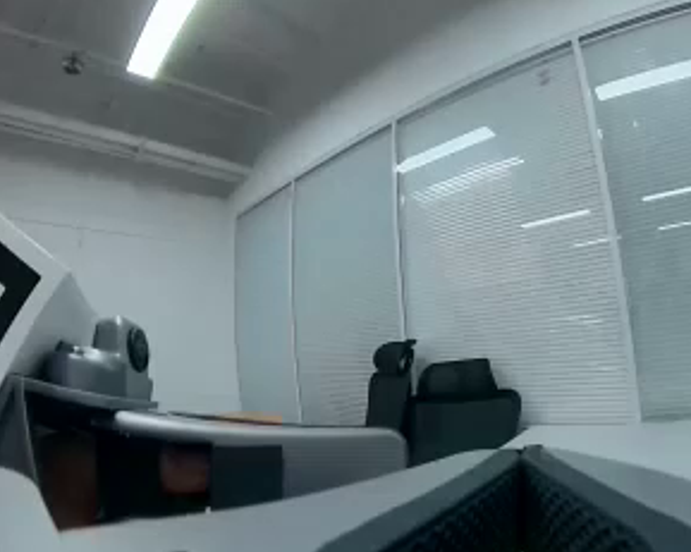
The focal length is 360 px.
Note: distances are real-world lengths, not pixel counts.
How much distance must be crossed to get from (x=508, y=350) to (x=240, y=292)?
8.698 feet

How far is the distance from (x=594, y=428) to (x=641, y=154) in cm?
105.0

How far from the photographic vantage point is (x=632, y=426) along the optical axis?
881mm

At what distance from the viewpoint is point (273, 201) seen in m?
3.12

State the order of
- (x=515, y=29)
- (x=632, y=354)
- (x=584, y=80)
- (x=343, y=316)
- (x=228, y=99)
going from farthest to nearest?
1. (x=228, y=99)
2. (x=343, y=316)
3. (x=515, y=29)
4. (x=584, y=80)
5. (x=632, y=354)

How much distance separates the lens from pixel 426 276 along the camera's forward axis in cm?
173.0

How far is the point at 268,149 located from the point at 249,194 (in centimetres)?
44.2

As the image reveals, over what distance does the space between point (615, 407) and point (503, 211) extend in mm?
925

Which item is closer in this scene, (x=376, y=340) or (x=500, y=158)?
(x=500, y=158)

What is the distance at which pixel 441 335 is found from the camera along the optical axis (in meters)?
1.63

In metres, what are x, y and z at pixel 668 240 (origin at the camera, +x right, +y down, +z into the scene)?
(1.052, -0.128, 0.870)

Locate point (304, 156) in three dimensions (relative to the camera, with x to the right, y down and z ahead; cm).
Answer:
(-33.1, -87.1, 278.5)

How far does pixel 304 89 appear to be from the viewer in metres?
2.97

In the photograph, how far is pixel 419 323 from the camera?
1.74m

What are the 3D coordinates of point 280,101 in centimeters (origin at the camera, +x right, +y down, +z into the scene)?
(-65.5, -152.3, 328.4)

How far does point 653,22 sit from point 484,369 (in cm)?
165.1

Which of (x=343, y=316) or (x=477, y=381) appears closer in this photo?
(x=477, y=381)

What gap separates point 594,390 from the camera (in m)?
1.04

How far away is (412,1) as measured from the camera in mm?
2094

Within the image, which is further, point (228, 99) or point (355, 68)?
point (228, 99)

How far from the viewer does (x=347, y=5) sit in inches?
104.00

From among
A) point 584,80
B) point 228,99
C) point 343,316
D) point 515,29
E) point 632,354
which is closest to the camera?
point 632,354

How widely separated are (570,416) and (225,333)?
3077 mm
